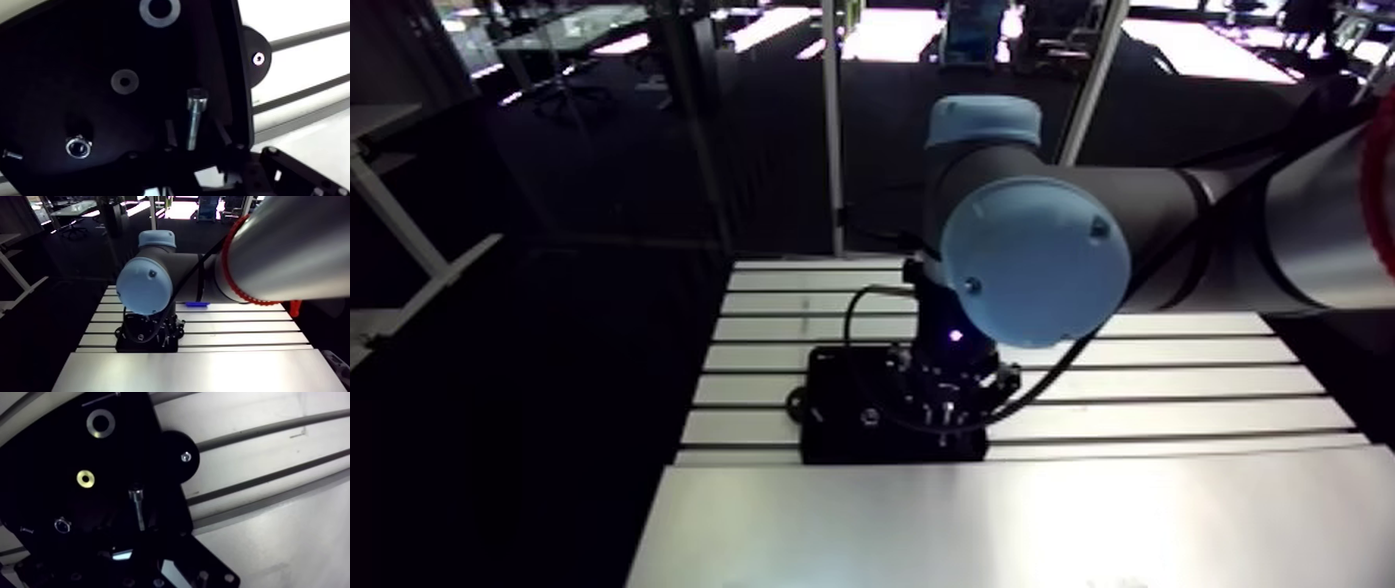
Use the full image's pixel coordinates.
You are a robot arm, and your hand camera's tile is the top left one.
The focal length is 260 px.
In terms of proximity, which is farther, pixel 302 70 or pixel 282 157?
pixel 302 70

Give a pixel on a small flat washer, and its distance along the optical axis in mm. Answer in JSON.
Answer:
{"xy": [124, 80], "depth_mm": 160}

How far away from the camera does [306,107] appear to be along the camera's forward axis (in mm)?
209

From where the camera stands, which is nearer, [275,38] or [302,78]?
[275,38]

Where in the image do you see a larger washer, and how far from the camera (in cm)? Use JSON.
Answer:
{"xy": [159, 7], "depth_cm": 14.1}

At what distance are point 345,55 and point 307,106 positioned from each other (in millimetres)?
58

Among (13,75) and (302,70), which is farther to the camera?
(302,70)

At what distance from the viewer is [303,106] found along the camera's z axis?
208 millimetres

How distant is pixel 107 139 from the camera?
180mm

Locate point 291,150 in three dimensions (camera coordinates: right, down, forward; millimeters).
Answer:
(107, 47, 216)

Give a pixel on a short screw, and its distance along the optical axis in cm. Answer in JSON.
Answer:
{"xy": [12, 155], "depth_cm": 17.0}

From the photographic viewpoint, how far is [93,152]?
0.184 meters

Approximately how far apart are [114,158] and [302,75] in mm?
162

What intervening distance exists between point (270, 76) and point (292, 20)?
1.78 inches

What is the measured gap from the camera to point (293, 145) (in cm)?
21.3

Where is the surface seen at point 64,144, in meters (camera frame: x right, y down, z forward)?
(-0.081, 0.034, 0.177)

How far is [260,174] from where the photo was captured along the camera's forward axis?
10.8cm

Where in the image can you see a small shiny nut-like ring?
[78,147]

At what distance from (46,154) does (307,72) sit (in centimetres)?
21.6

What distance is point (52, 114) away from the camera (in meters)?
0.163

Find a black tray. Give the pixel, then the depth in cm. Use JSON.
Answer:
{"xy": [52, 56], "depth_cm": 14.4}

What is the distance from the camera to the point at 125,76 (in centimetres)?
15.9
